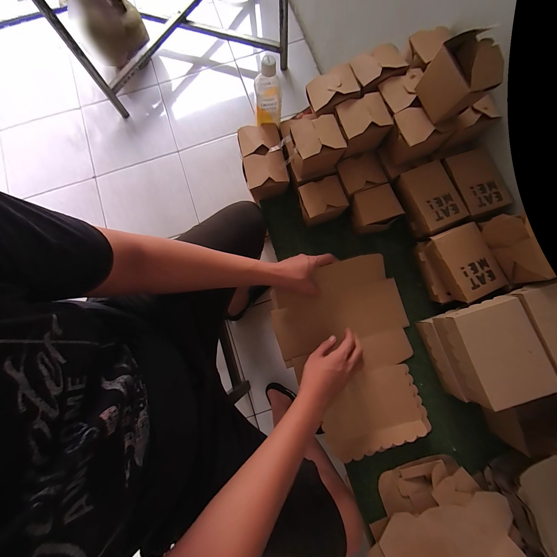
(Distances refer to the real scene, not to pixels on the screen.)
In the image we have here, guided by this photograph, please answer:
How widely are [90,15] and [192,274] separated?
5.279 ft

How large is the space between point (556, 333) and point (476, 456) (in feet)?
1.01

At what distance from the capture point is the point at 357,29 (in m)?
1.19

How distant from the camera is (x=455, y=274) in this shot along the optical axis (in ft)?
1.70

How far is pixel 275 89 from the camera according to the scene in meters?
0.58

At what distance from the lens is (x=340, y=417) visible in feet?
1.89

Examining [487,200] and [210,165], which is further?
[210,165]

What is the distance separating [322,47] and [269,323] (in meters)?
1.47

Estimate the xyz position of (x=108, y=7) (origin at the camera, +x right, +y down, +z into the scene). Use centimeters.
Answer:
(-79.7, -127.0, 118.0)

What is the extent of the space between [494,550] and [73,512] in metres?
0.74

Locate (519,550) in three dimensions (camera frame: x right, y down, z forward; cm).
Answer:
(46.6, 52.5, 48.7)

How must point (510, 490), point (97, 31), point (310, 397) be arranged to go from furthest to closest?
point (97, 31) → point (510, 490) → point (310, 397)

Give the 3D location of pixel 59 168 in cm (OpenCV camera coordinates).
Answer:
(-108.8, -54.3, 124.9)

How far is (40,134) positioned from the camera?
128.3cm

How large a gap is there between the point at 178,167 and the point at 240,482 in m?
1.23

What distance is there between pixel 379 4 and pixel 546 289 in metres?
1.33

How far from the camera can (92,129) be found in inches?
54.50

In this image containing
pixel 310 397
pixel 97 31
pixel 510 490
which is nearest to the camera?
pixel 310 397

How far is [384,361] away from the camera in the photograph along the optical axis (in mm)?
591

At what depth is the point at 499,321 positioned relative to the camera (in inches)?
17.80

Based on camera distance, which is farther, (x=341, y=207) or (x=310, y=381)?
(x=341, y=207)

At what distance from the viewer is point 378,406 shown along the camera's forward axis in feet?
1.87

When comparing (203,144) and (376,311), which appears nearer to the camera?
(376,311)
